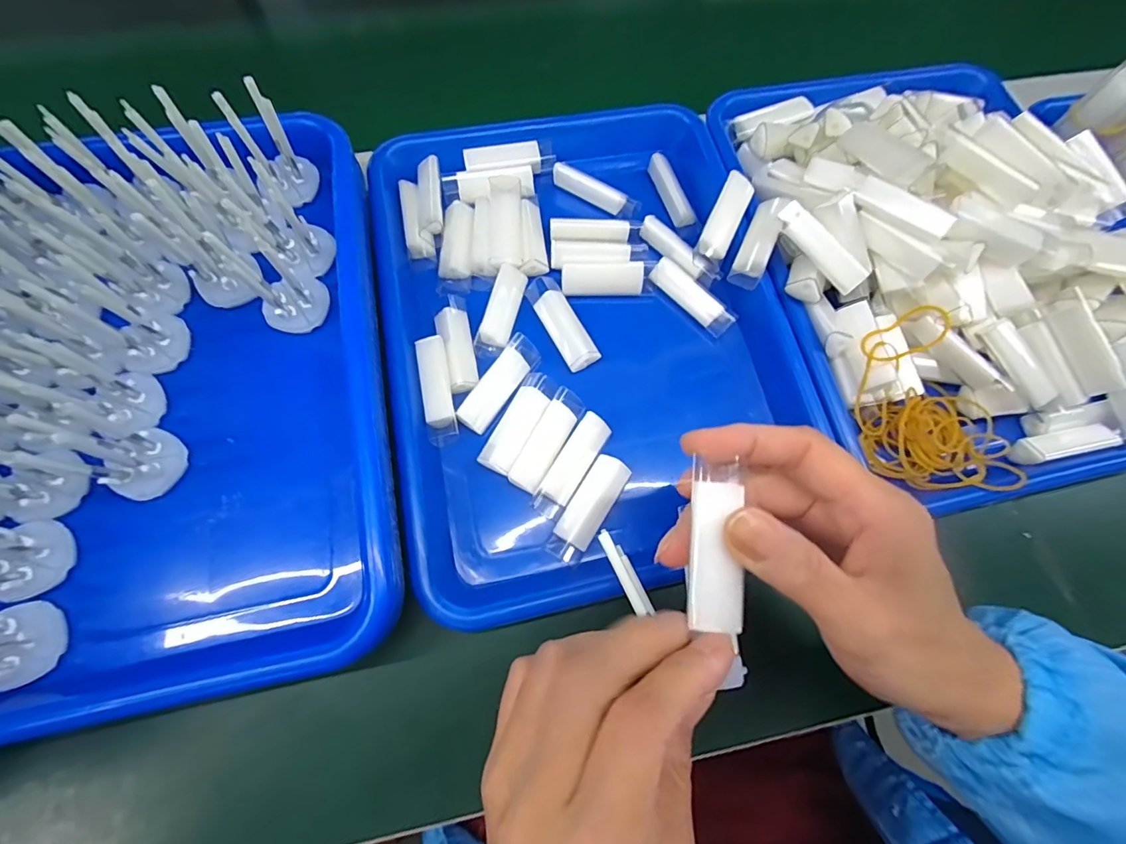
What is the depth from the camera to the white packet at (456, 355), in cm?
30.7
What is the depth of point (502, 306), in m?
0.312
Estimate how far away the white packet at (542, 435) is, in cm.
28.9
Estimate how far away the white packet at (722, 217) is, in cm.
31.7
